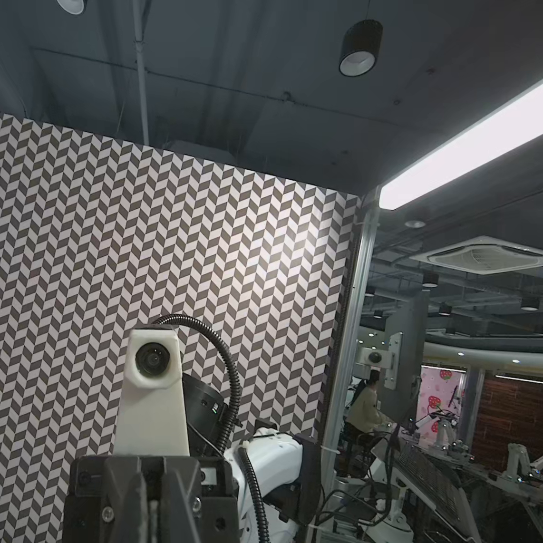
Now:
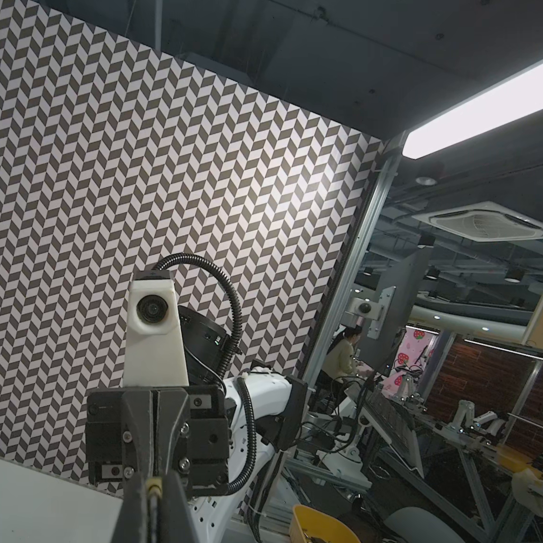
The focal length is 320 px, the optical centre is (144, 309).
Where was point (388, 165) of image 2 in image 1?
[369, 217]
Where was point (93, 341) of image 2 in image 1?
[97, 419]
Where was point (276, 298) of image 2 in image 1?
[282, 355]
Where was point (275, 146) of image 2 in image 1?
[257, 212]
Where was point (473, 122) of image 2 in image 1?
[438, 172]
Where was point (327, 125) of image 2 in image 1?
[304, 188]
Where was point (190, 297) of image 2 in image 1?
[193, 364]
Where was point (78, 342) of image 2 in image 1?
[82, 421]
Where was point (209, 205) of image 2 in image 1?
[201, 271]
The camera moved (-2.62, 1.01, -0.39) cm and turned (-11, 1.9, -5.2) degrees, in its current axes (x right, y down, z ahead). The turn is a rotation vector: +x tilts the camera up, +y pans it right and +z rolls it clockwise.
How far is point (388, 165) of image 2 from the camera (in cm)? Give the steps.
In image 1: (369, 217)
Lens distortion: small, but non-square pixels can throw off triangulation
Estimated depth: about 68.5 cm
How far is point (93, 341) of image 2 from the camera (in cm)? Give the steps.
In image 1: (97, 419)
Lens distortion: small, but non-square pixels can throw off triangulation
Estimated depth: about 78.5 cm
